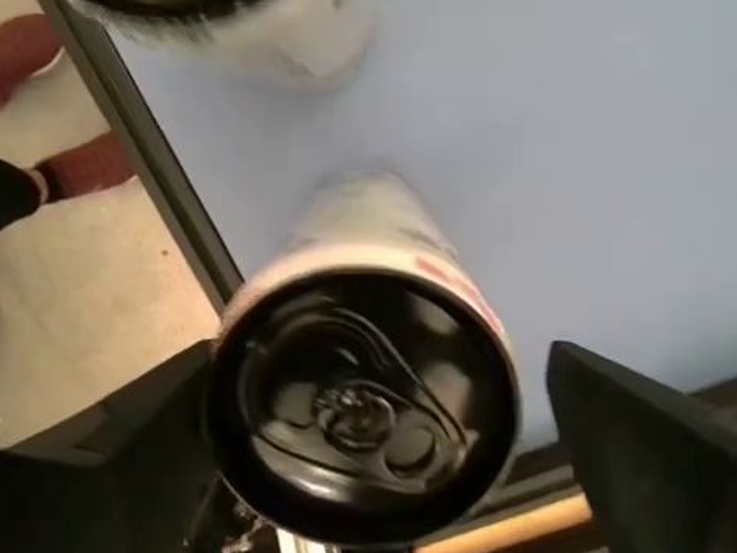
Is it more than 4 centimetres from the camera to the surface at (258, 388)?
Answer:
yep
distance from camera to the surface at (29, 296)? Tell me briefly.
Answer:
The camera depth at the surface at (29, 296) is 102.5 centimetres.
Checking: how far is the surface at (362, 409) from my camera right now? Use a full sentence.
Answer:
The distance from the camera to the surface at (362, 409) is 8.9 centimetres.
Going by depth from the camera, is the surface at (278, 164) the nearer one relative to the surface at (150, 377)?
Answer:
nope
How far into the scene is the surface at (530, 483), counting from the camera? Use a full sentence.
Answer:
The surface at (530, 483) has a depth from the camera of 24.2 centimetres.
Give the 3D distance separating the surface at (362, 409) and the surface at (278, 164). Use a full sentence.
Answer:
Going straight from the surface at (362, 409) to the surface at (278, 164) covers 14.0 centimetres.
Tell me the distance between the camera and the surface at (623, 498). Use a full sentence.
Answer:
From where the picture was taken, the surface at (623, 498) is about 8.6 centimetres away.
